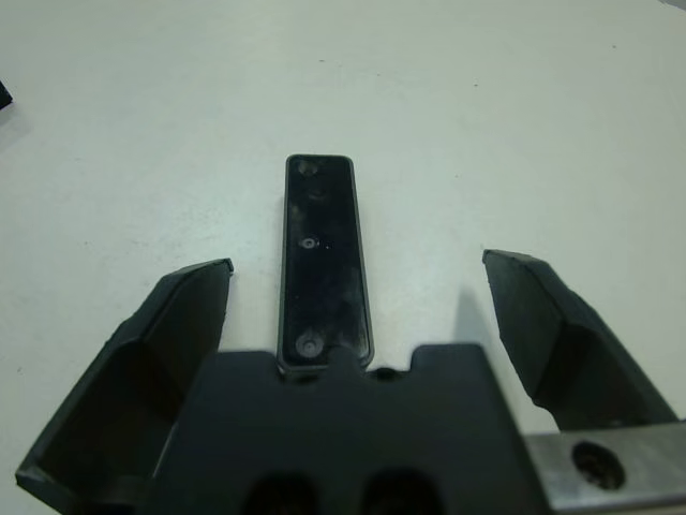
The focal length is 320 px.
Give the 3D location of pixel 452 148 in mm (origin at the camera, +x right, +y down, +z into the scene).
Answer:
(54, -69, 172)

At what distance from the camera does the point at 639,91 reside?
227 millimetres

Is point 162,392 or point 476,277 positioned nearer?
point 162,392

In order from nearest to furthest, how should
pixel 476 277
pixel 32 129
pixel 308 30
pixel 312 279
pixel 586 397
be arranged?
pixel 586 397, pixel 312 279, pixel 476 277, pixel 32 129, pixel 308 30

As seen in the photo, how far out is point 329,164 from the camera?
0.129 metres

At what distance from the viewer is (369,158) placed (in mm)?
162

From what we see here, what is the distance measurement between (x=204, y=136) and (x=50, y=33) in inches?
6.45

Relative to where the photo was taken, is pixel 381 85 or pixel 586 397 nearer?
pixel 586 397

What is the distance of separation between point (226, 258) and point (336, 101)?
118 mm

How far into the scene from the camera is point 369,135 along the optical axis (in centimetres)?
17.2

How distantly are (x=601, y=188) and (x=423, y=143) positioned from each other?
9.7 cm

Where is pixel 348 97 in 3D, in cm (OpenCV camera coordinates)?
(-0.3, -10.5, 18.8)

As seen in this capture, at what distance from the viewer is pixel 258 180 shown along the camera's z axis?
148 millimetres

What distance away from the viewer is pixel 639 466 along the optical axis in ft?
0.143

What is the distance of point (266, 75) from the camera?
19.2 centimetres

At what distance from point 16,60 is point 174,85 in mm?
110

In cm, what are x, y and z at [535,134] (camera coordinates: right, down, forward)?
(10.6, -8.2, 18.6)

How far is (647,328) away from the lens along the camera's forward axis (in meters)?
0.126

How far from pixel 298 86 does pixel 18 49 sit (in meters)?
0.185

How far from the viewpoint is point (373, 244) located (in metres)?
0.135

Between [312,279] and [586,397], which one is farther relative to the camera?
[312,279]

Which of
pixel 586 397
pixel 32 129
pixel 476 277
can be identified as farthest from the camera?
pixel 32 129

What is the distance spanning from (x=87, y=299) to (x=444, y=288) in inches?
5.19
